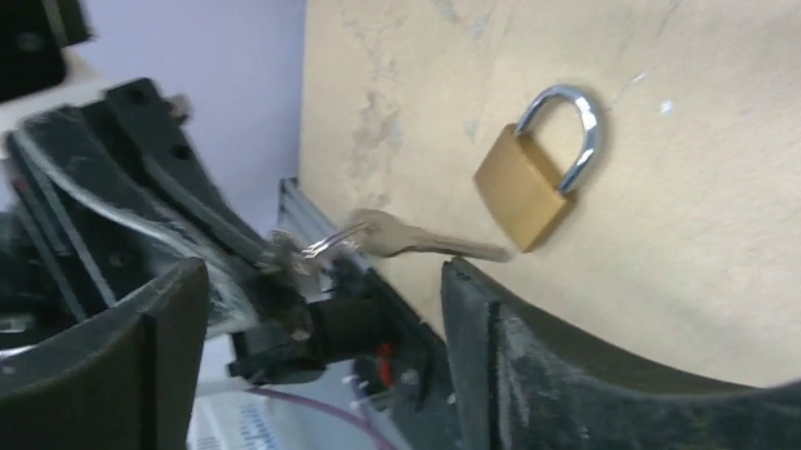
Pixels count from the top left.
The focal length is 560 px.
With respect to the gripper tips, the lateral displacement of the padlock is 12 cm right.
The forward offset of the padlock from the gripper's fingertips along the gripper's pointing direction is 14 cm.
